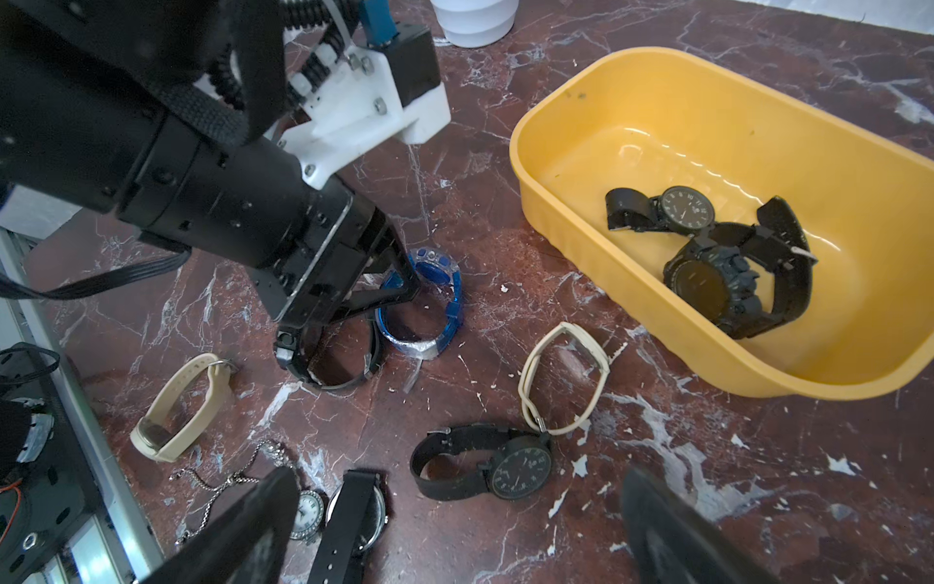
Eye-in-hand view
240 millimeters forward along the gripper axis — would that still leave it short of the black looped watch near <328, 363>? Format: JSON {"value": false}
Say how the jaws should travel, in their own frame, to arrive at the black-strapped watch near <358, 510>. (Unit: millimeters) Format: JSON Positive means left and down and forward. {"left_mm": 60, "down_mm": 112, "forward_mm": 62}
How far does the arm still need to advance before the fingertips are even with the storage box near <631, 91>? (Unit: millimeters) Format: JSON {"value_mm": 266}
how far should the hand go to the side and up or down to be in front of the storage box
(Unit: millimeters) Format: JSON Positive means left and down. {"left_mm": -150, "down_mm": -108}
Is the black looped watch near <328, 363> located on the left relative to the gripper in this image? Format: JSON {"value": true}
